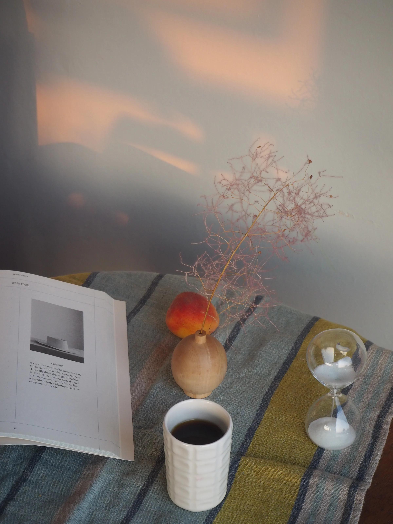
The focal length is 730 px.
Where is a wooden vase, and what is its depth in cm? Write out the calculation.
Position in the image: (198, 364)
Opposite edges: (196, 397), (203, 331)
Size in pixels = √((203 - 196)² + (397 - 331)²) = 66 px
Physical size ≈ 8.2 cm
Depth = focal length × physical size / size in pixels = 730 × 8.2 / 66 = 90.7 cm
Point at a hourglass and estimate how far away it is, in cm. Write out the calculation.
Position in the image: (336, 376)
Opposite edges: (332, 448), (338, 329)
Size in pixels = √((338 - 332)² + (448 - 329)²) = 119 px
Physical size ≈ 14.2 cm
Depth = focal length × physical size / size in pixels = 730 × 14.2 / 119 = 87.1 cm
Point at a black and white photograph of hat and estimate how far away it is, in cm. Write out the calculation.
Position in the image: (57, 330)
Opposite edges: (31, 300), (84, 362)
Size in pixels = √((84 - 31)² + (362 - 300)²) = 82 px
Physical size ≈ 10.5 cm
Depth = focal length × physical size / size in pixels = 730 × 10.5 / 82 = 93.5 cm
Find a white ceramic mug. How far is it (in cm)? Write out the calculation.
Position in the image: (197, 460)
Opposite edges: (196, 510), (198, 399)
Size in pixels = √((198 - 196)² + (510 - 399)²) = 111 px
Physical size ≈ 11.9 cm
Depth = focal length × physical size / size in pixels = 730 × 11.9 / 111 = 78.3 cm
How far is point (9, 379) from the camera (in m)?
0.871
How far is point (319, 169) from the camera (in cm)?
128.2
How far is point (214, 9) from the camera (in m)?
1.204
